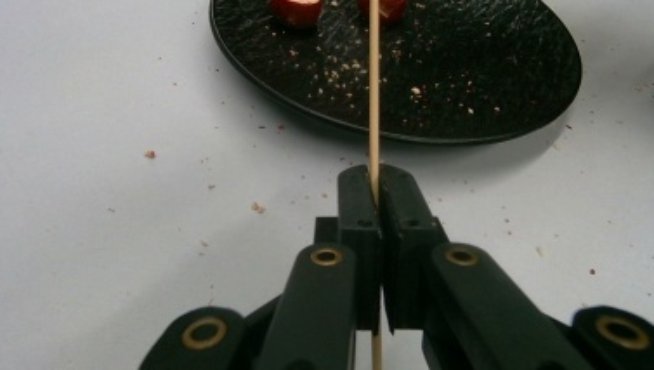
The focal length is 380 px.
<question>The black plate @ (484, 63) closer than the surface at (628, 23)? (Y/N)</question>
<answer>Y</answer>
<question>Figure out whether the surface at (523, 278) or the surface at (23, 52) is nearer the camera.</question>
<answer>surface at (523, 278)</answer>
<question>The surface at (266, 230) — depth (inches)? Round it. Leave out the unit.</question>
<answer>6</answer>
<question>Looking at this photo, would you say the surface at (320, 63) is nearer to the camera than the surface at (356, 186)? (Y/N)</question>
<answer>N</answer>
